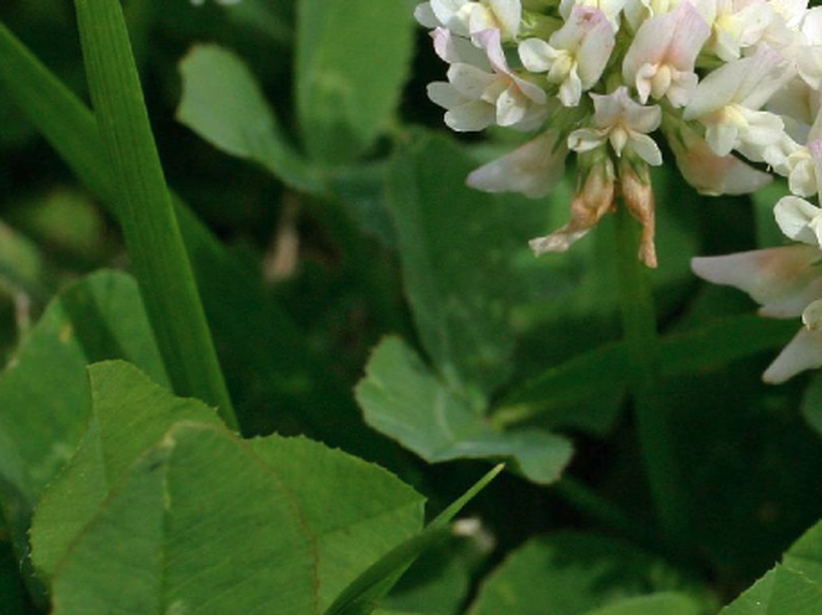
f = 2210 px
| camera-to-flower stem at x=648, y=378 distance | 0.12 meters |
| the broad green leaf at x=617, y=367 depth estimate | 0.12 meters |
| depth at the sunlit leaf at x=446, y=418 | 0.12 meters |
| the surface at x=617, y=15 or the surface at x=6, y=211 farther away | the surface at x=6, y=211 |
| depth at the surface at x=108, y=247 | 0.16 meters |
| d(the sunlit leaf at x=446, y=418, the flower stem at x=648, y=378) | 0.01 meters |
